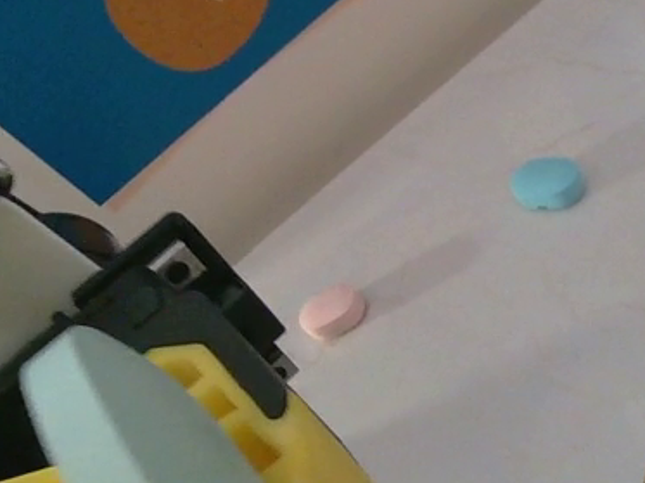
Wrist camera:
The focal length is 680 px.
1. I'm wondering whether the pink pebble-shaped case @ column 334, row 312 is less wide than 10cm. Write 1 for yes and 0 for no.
1
